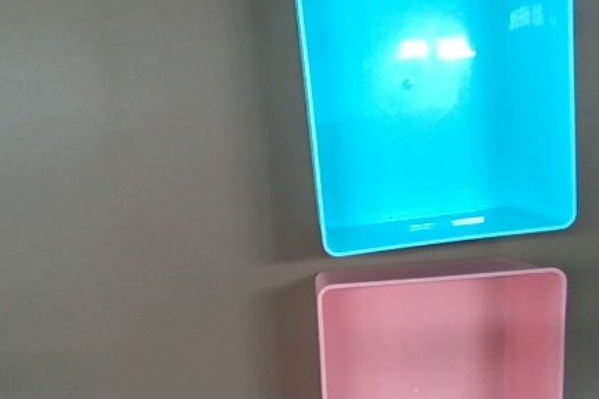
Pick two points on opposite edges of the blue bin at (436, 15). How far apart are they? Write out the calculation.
True size ≈ 25.5 cm
Opposite edges: (305, 84), (572, 80)
Apparent size = √((572 − 305)² + (84 − 80)²) = 267 px
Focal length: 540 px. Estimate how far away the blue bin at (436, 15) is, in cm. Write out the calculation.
Distance = focal length × true size ÷ apparent size = 540 × 25.5 ÷ 267 = 51.6 cm
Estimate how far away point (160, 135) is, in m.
0.60
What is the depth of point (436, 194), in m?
0.60
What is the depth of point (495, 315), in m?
0.63
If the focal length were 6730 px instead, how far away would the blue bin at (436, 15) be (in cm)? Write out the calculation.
Distance = focal length × true size ÷ apparent size = 6730 × 25.5 ÷ 267 = 642.8 cm
